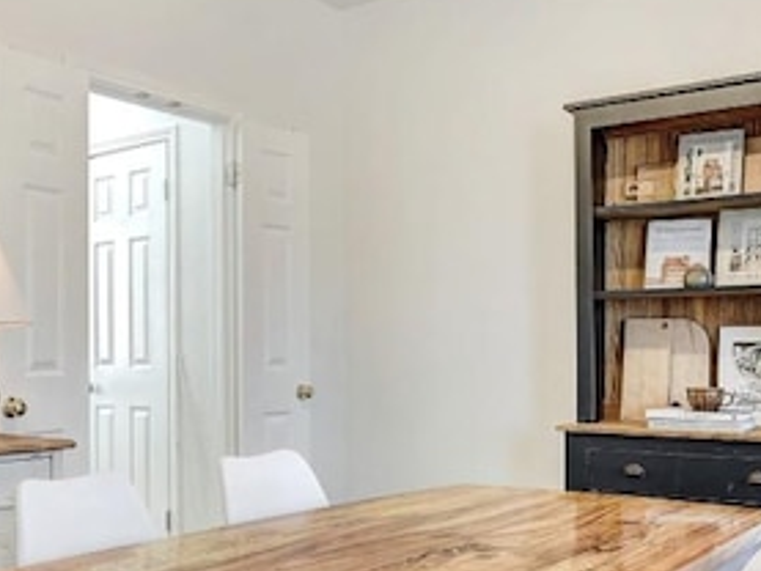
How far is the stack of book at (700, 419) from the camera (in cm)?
307.0
